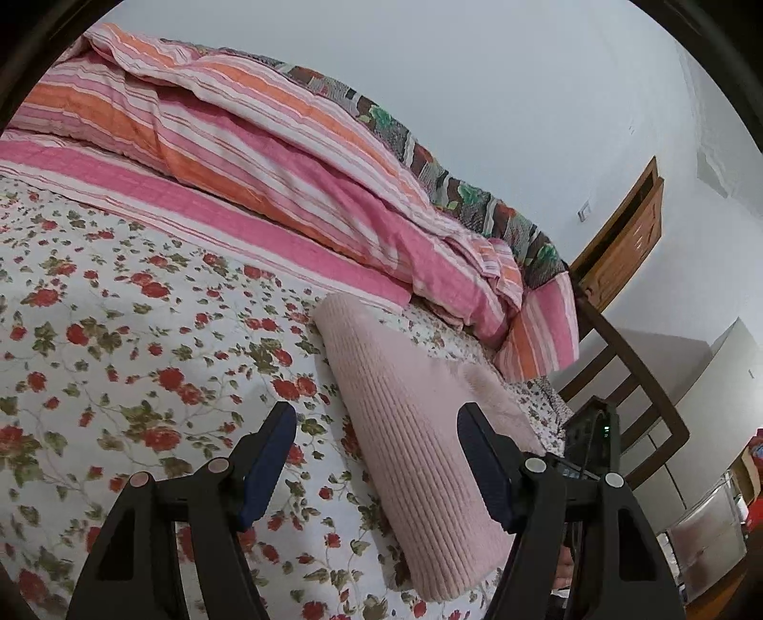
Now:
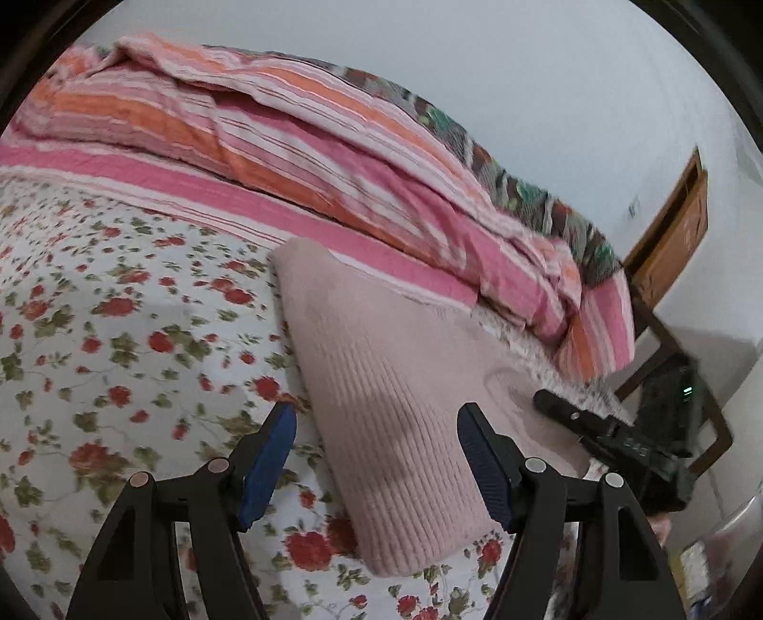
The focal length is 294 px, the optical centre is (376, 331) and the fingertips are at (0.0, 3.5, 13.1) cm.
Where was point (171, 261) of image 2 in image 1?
[97, 254]
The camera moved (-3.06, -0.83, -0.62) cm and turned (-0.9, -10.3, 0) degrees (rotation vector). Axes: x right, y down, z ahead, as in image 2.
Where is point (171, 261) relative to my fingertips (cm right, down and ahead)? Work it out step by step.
In image 1: (97, 254)
Lens distortion: too large to triangulate
Depth by eye ≈ 20.7 cm
Right of the camera ≈ -18.1 cm
Down from the camera ≈ -6.2 cm
Offset = (right, down, depth) - fingertips = (-18.1, -6.2, 20.7) - (0.0, 3.5, 13.1) = (-18.1, -9.7, 7.6) cm
Between the fingers? no
